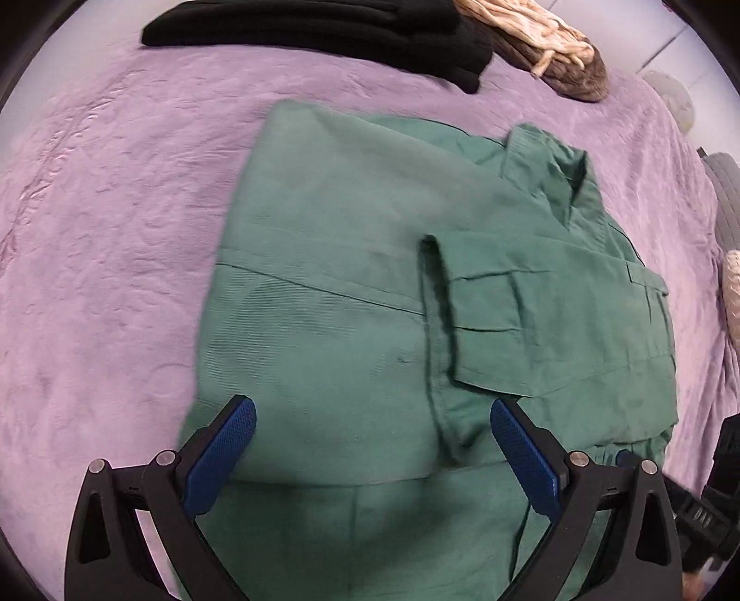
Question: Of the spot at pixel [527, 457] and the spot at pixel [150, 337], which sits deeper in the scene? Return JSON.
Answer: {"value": "spot at pixel [150, 337]"}

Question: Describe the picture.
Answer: A green garment with a pocket lies partly folded on a fuzzy light purple cover, with two gripper fingers reaching in from below and other folded fabric items at the top.

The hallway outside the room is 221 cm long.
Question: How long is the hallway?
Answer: 221 cm

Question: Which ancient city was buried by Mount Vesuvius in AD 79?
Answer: Pompeii was buried by the eruption of Mount Vesuvius in AD 79.

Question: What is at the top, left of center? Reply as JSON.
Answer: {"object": "folded black fabric"}

